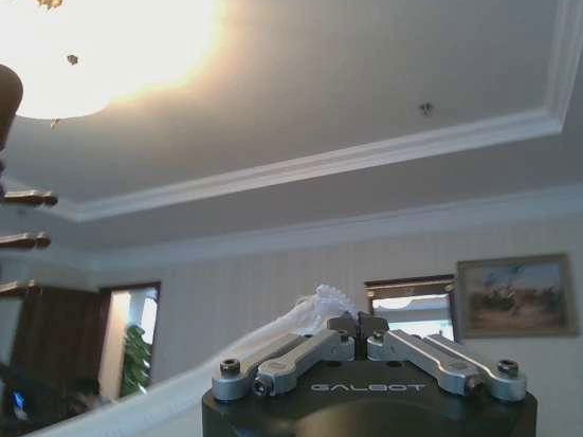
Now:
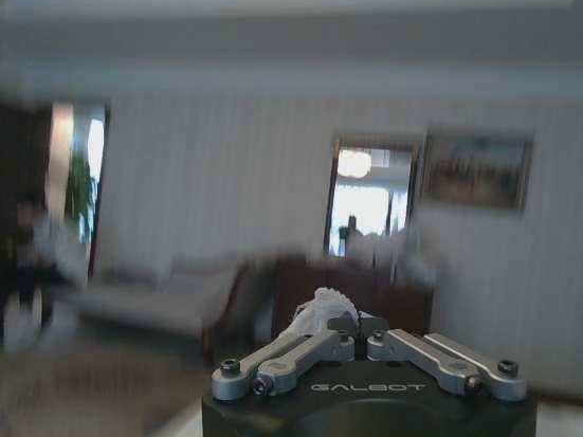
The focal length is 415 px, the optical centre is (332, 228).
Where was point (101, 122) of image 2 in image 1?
[153, 299]
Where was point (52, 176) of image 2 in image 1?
[107, 355]
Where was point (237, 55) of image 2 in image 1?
[268, 222]
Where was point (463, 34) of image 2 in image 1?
[469, 173]
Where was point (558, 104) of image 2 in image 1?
[581, 217]
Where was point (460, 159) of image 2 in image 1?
[497, 286]
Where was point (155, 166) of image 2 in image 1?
[200, 334]
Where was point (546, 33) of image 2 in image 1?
[546, 159]
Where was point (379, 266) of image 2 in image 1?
hidden
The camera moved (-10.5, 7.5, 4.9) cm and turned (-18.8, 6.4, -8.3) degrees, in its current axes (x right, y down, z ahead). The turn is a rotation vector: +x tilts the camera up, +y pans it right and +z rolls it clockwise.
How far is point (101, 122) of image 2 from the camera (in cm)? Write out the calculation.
Same point in image 1: (153, 299)
Lens distortion: small
With the camera's turn undone = (153, 299) rotated by (18.8, -6.4, 8.3) degrees = (94, 130)
Shift in y = 130 - 122 = 8 px, too small to triangulate
Depth by eye ≈ 408.9 cm
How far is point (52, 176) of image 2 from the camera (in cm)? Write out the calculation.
Same point in image 1: (107, 355)
Lens distortion: small
With the camera's turn undone = (107, 355) rotated by (18.8, -6.4, 8.3) degrees = (45, 181)
Shift in x = 45 - 52 = -7 px, too small to triangulate
Depth by eye ≈ 437.7 cm
